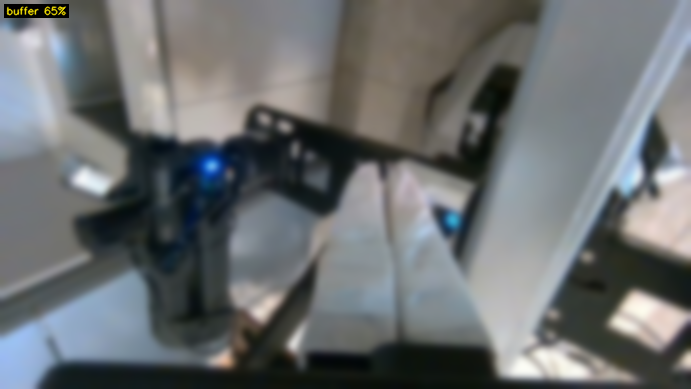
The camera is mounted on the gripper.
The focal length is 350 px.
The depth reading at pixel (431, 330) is 72 millimeters.
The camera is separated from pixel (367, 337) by 71 millimeters.
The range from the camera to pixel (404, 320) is 74 millimeters.
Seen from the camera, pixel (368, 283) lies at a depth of 79 millimeters.
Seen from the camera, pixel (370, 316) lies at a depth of 73 millimeters.
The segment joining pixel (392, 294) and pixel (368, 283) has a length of 6 millimeters.
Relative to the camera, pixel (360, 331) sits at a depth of 72 millimeters.
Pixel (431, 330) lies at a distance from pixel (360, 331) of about 15 millimeters.
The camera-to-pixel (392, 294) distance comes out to 77 millimeters.
